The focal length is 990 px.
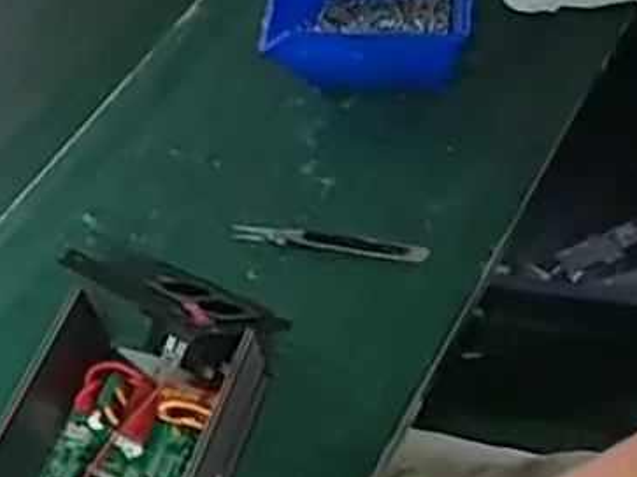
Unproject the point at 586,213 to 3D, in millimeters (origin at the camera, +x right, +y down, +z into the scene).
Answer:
(364, -35, 1327)

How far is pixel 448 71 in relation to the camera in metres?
0.624

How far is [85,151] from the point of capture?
2.071 ft

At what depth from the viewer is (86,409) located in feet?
1.724

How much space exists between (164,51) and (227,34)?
49 millimetres

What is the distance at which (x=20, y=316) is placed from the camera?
595mm

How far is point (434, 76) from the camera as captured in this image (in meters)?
0.635

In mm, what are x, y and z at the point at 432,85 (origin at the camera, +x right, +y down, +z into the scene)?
(75, -100, 644)

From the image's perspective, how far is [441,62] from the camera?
24.14 inches

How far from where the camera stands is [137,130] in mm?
656

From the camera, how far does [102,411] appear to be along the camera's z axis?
0.516 meters

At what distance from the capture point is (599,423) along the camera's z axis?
1503 millimetres

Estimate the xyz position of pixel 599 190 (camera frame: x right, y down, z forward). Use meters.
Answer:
(0.374, -0.064, 1.302)
